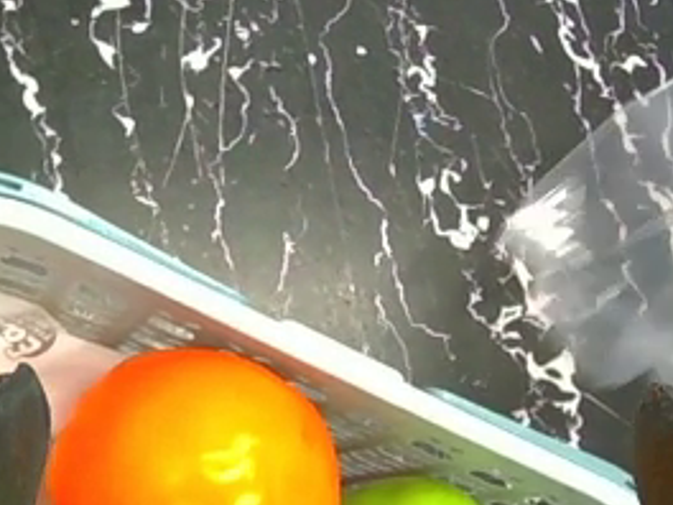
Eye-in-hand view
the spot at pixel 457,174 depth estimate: 0.497 m.
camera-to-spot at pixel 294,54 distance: 0.479 m.
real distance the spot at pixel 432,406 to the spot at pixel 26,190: 0.124 m.
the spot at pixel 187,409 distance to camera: 0.252 m.
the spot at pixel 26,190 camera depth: 0.251 m.
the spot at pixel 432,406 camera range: 0.282 m.
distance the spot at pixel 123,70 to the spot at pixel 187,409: 0.237 m.
